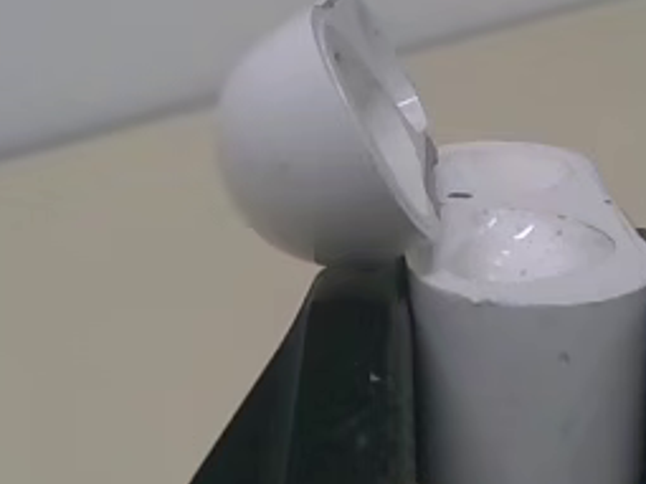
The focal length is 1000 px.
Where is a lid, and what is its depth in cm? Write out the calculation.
Position in the image: (325, 150)
Opposite edges: (264, 38), (389, 256)
Span in the image = √((389 − 264)² + (256 − 38)²) = 251 px
Actual span ≈ 2.1 cm
Depth = focal length × actual span / span in the image = 1000 × 2.1 / 251 = 8.4 cm
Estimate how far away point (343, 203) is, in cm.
8.1
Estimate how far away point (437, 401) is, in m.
0.080
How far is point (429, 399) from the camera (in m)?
0.080
